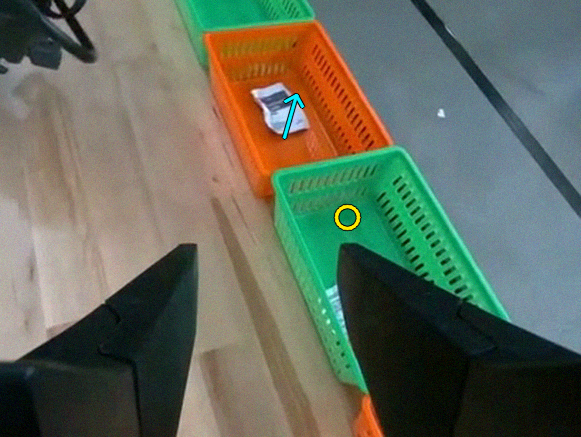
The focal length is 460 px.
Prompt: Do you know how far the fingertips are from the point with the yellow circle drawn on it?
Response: approximately 27.8 cm

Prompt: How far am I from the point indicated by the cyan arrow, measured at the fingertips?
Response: approximately 34.9 cm

